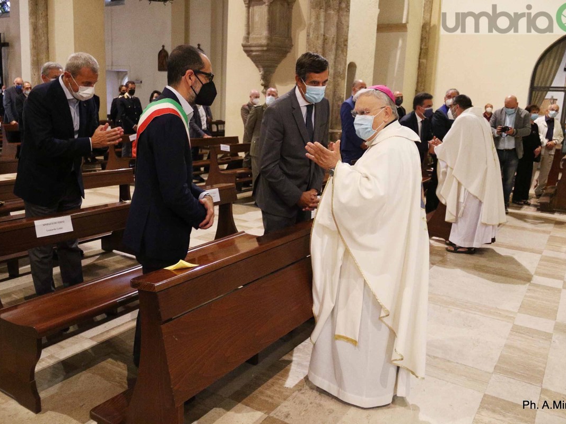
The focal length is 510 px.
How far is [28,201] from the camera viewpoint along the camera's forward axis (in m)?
3.45

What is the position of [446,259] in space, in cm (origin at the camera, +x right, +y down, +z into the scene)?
(173, 50, 538)

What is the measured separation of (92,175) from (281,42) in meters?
5.31

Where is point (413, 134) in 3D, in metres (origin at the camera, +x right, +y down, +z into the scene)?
(0.65, -0.38, 2.53)

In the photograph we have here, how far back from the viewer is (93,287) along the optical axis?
10.0 feet

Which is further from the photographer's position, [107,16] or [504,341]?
[107,16]

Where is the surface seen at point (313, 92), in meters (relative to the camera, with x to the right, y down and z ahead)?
(0.19, -0.74, 3.18)

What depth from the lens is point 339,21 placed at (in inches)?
340

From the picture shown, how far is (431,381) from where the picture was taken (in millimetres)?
2986

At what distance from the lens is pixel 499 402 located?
2.80m

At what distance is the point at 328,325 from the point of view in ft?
8.66

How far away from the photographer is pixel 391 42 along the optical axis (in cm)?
1220

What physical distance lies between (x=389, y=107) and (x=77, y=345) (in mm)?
2380

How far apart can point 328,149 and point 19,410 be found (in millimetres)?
2040

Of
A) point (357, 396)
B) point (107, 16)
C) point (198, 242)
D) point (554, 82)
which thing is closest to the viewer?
point (357, 396)

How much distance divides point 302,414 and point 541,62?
1221cm

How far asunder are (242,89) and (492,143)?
5.53m

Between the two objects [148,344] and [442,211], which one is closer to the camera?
[148,344]

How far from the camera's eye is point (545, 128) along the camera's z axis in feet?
31.2

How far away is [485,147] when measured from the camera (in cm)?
530

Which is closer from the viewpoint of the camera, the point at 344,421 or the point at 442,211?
the point at 344,421

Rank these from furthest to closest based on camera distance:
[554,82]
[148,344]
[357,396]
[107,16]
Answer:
[107,16], [554,82], [357,396], [148,344]

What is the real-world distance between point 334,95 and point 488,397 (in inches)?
265
